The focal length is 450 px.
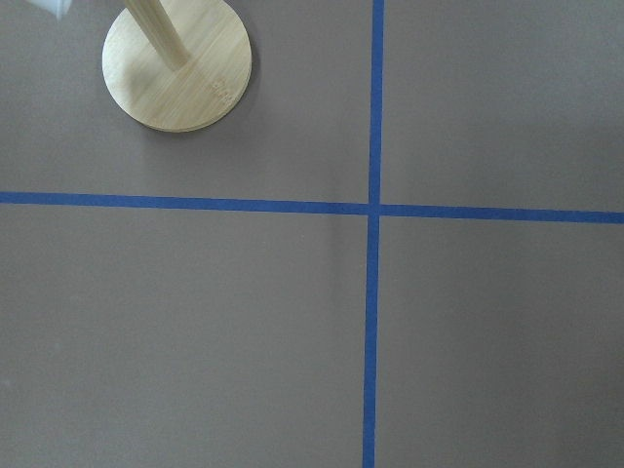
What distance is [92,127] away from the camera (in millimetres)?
394

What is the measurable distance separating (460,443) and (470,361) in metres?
0.067

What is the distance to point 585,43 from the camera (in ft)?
1.314

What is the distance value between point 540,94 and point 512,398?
26.3cm

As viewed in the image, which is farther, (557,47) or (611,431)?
(557,47)

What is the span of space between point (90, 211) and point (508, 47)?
39.2cm

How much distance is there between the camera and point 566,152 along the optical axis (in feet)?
1.290

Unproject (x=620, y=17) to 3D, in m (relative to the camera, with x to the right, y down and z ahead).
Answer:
(0.276, -0.197, 0.403)

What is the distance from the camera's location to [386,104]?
39.6 cm

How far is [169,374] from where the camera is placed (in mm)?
378

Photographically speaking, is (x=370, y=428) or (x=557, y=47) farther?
(x=557, y=47)

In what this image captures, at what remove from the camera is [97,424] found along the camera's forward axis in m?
0.375

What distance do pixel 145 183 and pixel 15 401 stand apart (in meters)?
0.211

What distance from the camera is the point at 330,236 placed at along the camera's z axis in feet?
1.270

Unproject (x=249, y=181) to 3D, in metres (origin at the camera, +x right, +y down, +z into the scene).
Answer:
(-0.055, -0.047, 0.390)

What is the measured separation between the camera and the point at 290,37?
0.400 m

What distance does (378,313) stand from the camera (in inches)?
15.05

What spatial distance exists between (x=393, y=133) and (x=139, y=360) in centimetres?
28.9

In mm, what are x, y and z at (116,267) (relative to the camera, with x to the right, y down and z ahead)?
(-166, 26, 385)

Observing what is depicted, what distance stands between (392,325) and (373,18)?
26.9cm
